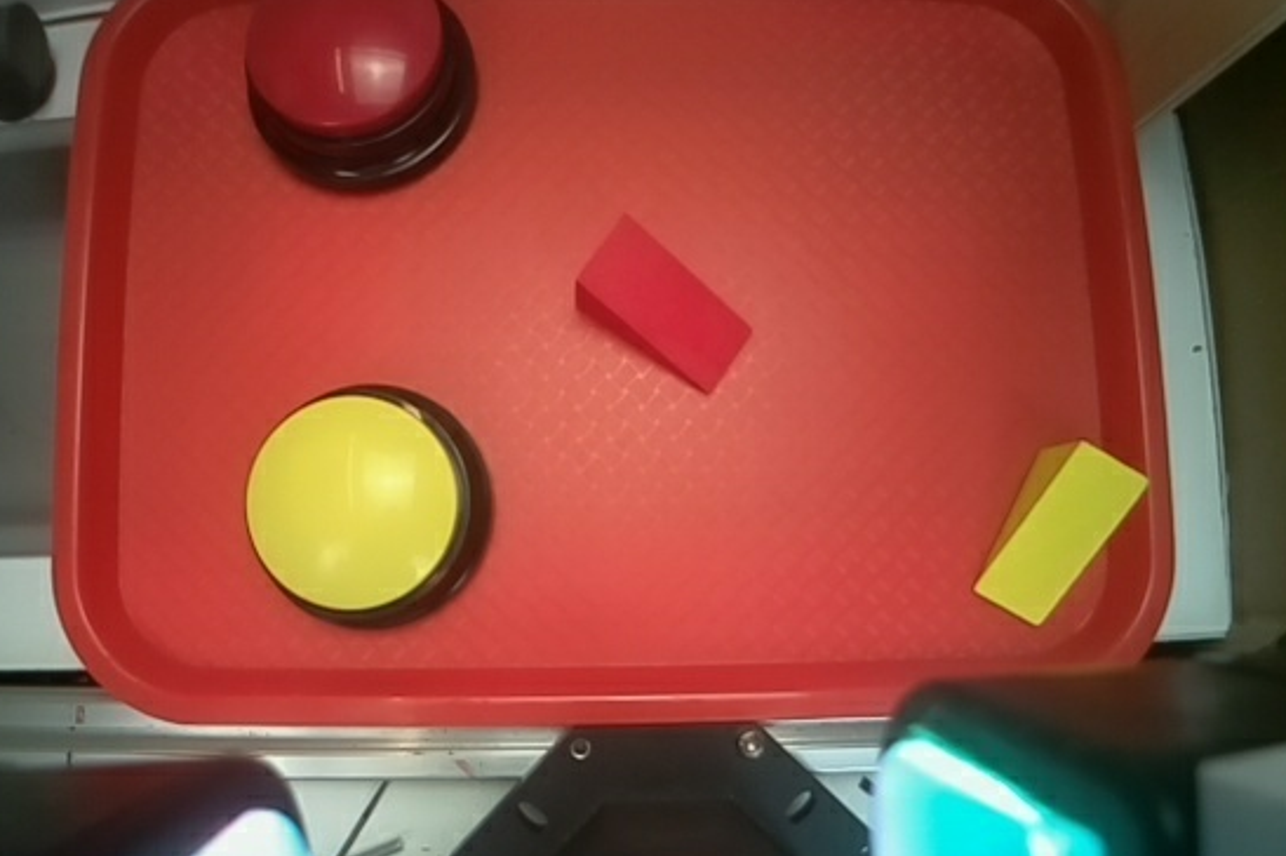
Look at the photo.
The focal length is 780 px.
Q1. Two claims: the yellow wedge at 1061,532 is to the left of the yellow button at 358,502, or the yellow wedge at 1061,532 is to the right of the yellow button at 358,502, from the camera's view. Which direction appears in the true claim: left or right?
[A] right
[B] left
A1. A

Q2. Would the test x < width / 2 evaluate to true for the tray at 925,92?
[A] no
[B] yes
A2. A

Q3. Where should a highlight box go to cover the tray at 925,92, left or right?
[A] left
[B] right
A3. B

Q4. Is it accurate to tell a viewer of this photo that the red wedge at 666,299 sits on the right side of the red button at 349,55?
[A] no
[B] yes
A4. B

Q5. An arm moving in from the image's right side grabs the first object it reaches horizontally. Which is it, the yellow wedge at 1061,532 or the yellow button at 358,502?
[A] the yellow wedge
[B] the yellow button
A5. A

